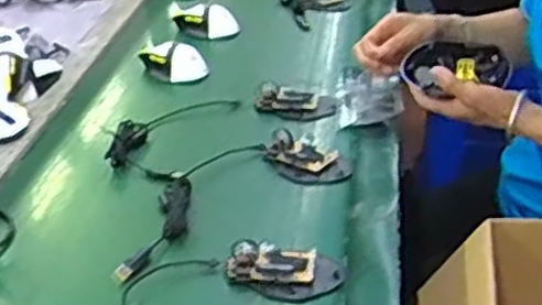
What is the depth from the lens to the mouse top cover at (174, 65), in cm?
116.9
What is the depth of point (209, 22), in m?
1.30
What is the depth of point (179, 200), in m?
0.86
